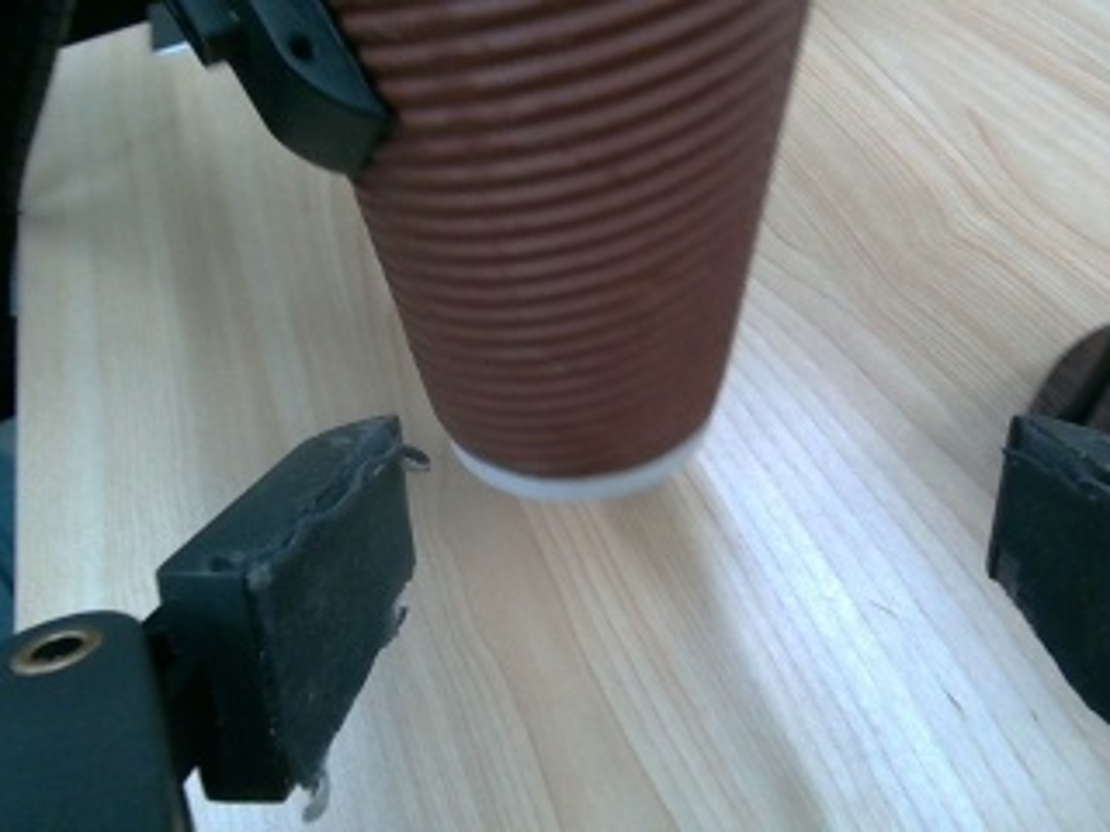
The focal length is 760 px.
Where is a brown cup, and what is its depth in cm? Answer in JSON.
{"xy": [563, 182], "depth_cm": 10.0}
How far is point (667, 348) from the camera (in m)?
0.128
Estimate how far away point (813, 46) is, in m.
0.320
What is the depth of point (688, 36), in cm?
9.1
